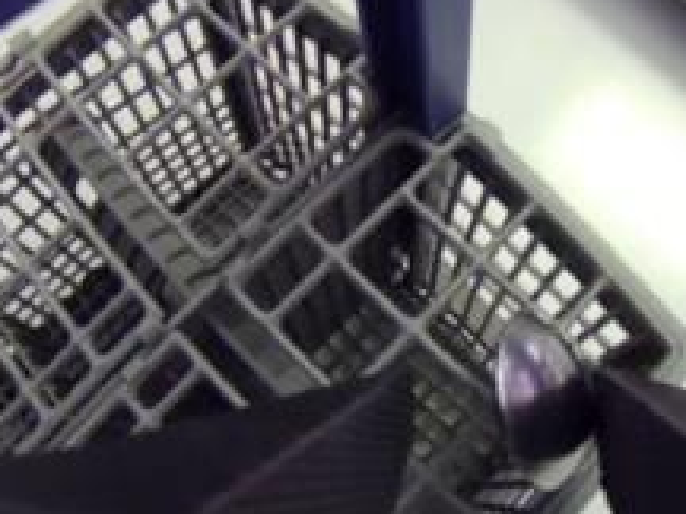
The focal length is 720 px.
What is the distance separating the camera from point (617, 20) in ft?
0.922

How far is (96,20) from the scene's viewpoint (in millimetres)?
152

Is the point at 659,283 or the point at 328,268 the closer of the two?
the point at 328,268

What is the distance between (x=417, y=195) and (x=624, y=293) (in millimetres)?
43

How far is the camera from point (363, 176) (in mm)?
133

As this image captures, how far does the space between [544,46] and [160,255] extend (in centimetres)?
20.4

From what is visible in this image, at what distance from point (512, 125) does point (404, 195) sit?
0.487ft

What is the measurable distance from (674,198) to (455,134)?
161 millimetres

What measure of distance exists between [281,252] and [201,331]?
2.1cm

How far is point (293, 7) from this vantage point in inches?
5.81

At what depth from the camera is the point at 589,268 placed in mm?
127

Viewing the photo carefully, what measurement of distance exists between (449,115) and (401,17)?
0.035 m

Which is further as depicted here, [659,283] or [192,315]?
[659,283]

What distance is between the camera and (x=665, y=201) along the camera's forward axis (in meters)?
0.255

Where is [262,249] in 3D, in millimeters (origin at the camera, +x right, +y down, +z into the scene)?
(-15, -1, 130)

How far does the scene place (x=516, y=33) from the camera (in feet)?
0.922

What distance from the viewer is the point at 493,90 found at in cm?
27.3

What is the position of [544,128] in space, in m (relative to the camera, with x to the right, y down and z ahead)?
(0.077, -0.050, 0.267)

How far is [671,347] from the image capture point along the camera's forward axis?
4.71 inches

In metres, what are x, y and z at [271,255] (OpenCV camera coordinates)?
(-0.013, 0.000, 0.130)
